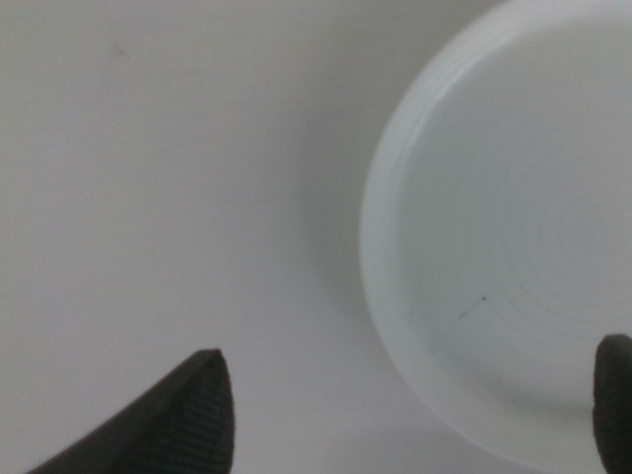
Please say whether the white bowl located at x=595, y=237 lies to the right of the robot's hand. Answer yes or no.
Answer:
yes
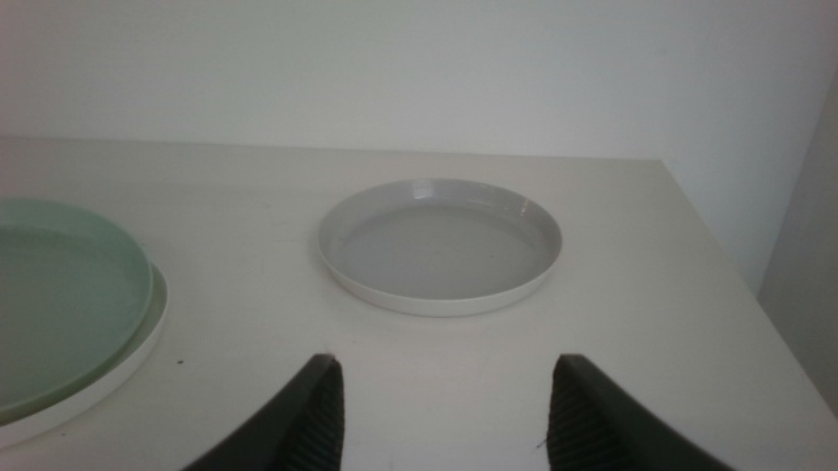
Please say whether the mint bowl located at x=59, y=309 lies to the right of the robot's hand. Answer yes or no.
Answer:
no
